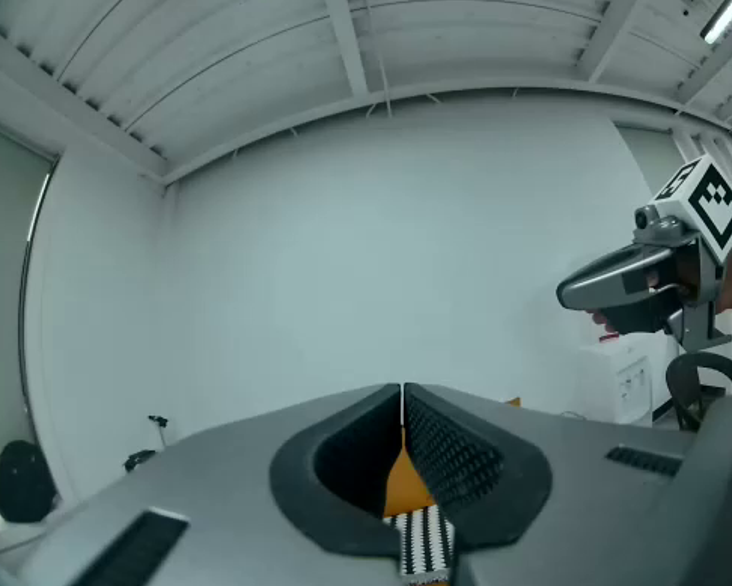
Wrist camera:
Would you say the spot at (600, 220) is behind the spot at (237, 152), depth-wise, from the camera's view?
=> No
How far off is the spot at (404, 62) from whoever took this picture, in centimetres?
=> The spot at (404, 62) sits about 119 cm away.
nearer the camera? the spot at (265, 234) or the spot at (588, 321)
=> The spot at (588, 321) is the nearer one.
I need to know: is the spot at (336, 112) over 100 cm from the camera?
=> Yes
